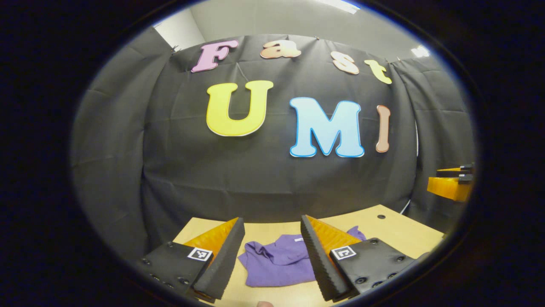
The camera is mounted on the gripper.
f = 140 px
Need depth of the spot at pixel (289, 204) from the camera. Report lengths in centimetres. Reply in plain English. The depth of the spot at pixel (289, 204) is 64.6 centimetres.
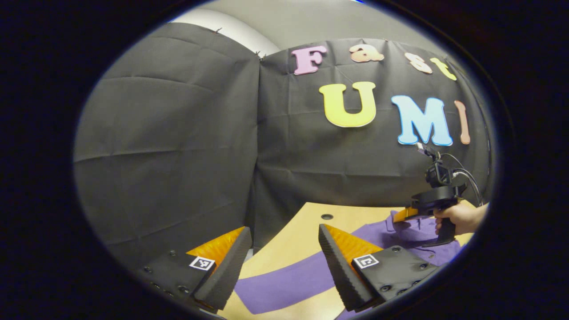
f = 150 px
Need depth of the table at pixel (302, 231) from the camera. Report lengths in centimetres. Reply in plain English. The depth of the table at pixel (302, 231) is 49.8 centimetres.
